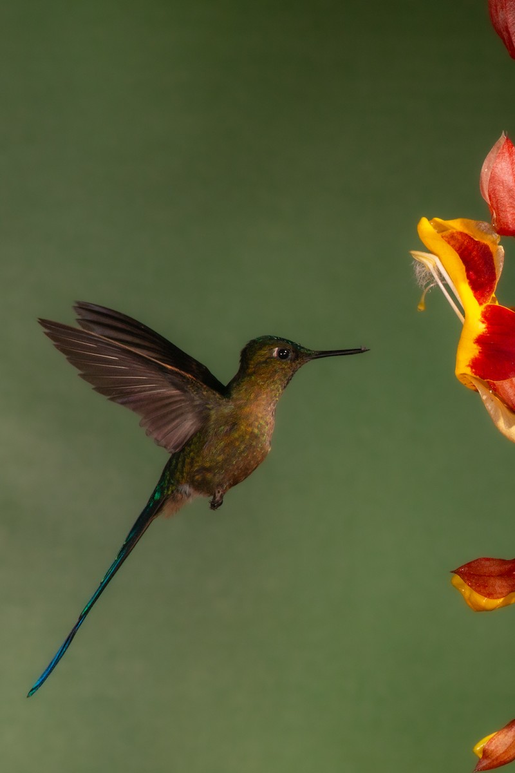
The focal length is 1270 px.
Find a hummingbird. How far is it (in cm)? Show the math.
Location: (179, 410)
Edges: (31, 694), (194, 360)
Apparent span = sqrt((194 - 31)^2 + (694 - 360)^2) = 372 px
True span ≈ 10.6 cm
Distance = focal length * true span / apparent span = 1270 * 10.6 / 372 = 36.2 cm
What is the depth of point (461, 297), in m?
0.287
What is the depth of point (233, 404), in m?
0.370
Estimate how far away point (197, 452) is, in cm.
37.5
